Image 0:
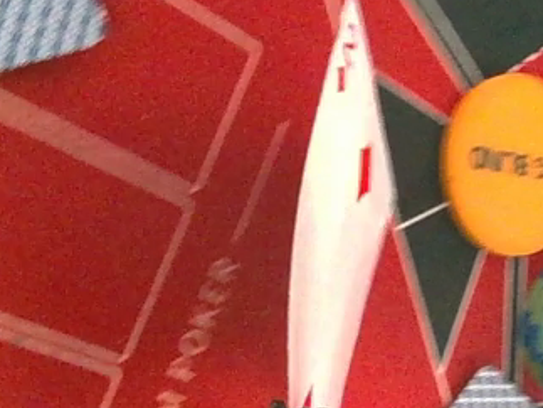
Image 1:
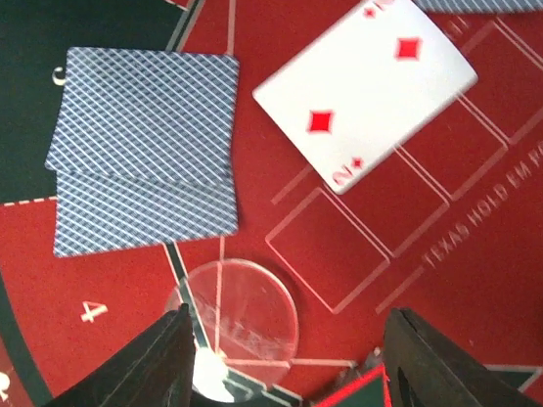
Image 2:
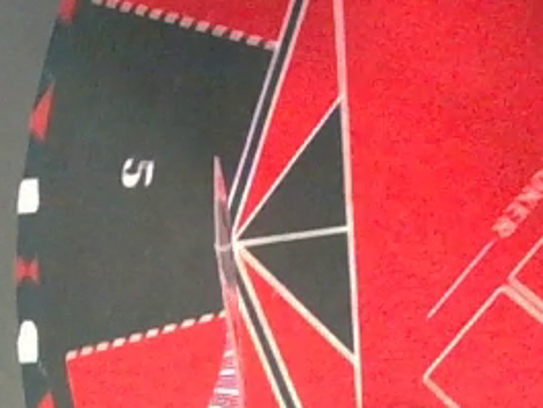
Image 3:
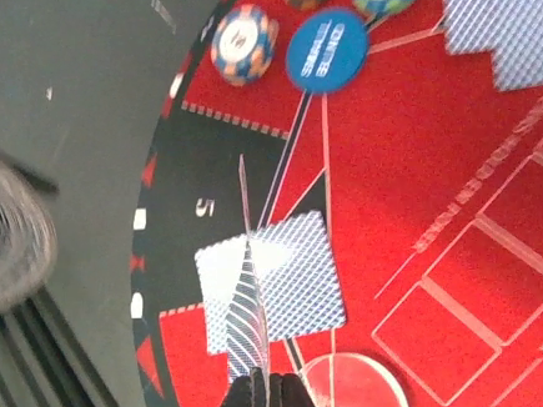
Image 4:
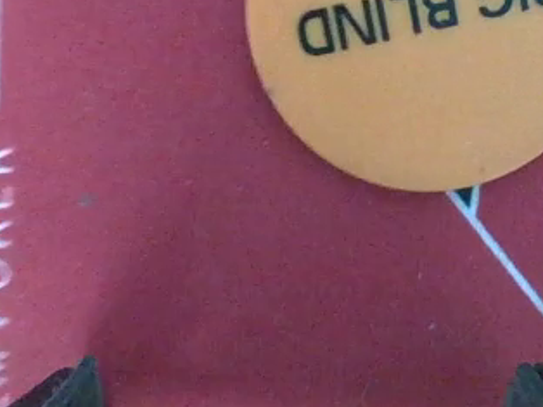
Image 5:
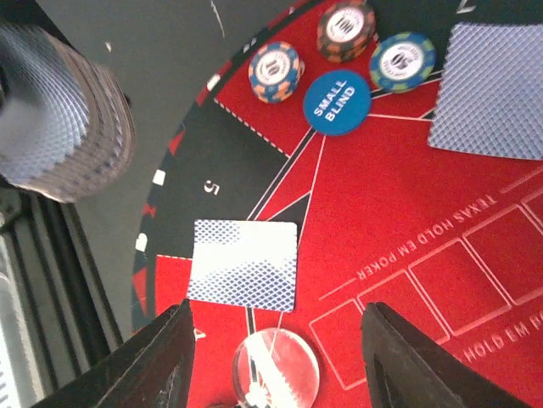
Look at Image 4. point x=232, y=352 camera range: 10 cm.
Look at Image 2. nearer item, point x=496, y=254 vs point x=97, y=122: Point x=496, y=254.
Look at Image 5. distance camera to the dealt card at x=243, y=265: 25 cm.
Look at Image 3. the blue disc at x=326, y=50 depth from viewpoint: 28 cm.
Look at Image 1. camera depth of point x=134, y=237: 18 cm.
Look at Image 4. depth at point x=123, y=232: 10 cm.
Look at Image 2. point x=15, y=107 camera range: 33 cm.
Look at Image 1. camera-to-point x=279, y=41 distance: 18 cm.
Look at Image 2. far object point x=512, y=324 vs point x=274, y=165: Point x=274, y=165.
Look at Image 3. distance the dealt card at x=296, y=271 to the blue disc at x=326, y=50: 12 cm.
